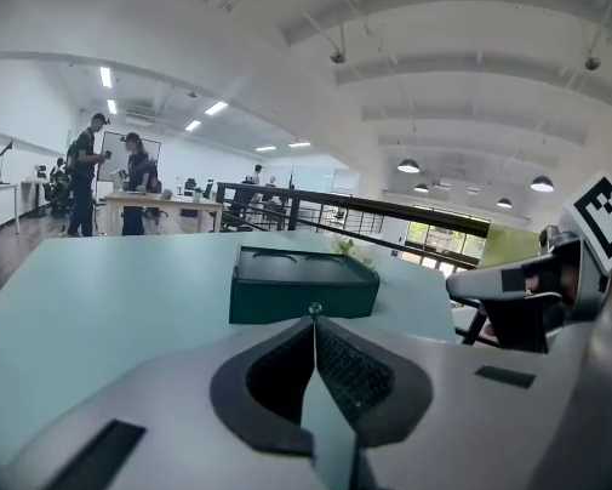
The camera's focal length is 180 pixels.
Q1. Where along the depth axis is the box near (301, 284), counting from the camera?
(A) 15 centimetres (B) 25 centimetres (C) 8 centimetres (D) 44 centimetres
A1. B

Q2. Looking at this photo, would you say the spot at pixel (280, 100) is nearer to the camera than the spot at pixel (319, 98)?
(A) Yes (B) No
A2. A

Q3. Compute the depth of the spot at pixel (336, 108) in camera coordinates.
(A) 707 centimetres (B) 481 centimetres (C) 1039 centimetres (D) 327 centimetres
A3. D

